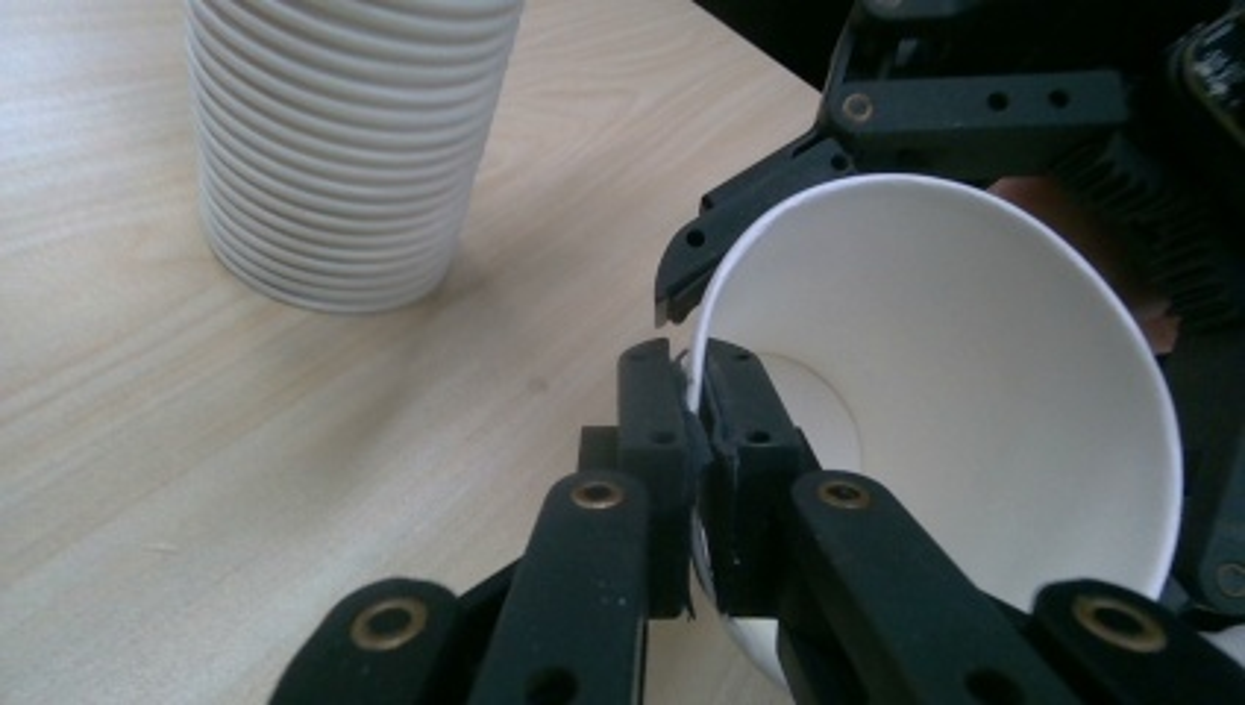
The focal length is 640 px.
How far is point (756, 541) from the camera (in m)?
0.074
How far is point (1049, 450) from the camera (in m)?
0.107
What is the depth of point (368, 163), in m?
0.150
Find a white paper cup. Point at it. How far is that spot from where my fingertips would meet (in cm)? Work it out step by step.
Where the fingertips would meet: pixel (677, 395), depth ~ 11.4 cm
White paper cup: pixel (345, 92), depth ~ 13.5 cm
Ahead = object depth - fingertip depth = 13.5 - 11.4 = 2.1 cm
Right of the fingertips ~ -6.9 cm
Down from the fingertips ~ -6.3 cm
Straight-line distance = sqrt(ahead**2 + right**2 + down**2) = sqrt(2.1**2 + (-6.9)**2 + (-6.3)**2) = 9.6 cm
